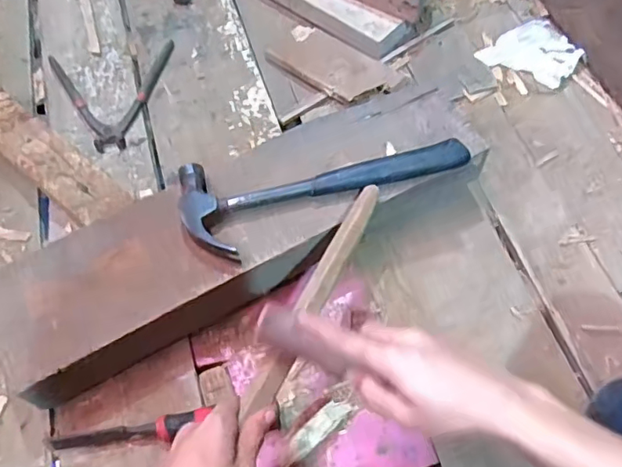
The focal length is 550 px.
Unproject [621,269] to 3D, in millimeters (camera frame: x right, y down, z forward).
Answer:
(375, 43, 659)

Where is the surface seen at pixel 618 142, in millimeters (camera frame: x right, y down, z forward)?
(425, -125, 755)

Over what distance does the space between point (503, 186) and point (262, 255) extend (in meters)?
0.35

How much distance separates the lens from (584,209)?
70.4 centimetres

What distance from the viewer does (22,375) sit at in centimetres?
52.9

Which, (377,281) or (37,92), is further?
(37,92)

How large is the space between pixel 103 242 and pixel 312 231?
0.23 meters

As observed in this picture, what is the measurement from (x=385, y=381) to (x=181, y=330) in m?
0.30

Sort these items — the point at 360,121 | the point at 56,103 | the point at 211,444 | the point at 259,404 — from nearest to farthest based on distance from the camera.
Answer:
the point at 211,444, the point at 259,404, the point at 360,121, the point at 56,103

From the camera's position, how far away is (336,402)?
0.57 metres

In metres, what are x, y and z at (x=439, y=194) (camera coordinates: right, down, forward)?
(0.167, -0.050, 0.708)

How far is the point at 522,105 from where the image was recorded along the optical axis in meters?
0.79

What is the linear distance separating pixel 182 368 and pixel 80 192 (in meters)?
0.26

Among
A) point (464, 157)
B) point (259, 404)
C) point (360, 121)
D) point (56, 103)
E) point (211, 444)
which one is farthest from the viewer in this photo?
point (56, 103)

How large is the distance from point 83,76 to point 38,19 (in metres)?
0.18

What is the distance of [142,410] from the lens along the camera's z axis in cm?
59.1

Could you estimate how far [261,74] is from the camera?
0.84m

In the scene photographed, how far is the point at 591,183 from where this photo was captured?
71.9cm

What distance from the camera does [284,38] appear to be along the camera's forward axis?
86.8cm

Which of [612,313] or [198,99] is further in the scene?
[198,99]

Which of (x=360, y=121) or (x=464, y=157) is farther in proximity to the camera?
(x=360, y=121)

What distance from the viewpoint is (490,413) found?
37.0cm

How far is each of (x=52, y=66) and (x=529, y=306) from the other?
778 mm
